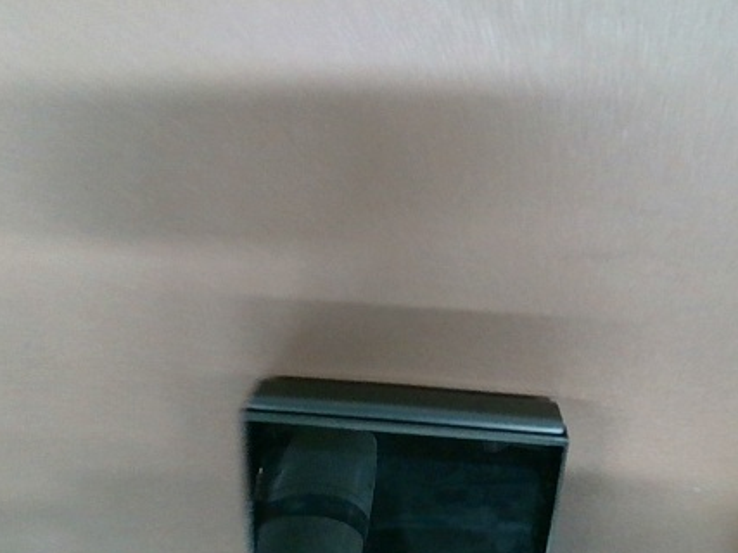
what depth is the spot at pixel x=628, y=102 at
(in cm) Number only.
12.9
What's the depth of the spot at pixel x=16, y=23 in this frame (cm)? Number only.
13.9
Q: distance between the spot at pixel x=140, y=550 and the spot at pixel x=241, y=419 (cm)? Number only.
4.9
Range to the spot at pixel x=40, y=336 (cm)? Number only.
15.7
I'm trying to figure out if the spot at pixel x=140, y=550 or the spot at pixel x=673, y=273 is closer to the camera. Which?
spot at pixel x=673, y=273
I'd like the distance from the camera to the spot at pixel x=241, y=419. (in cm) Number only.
15.8
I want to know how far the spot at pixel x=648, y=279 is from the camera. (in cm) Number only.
13.8
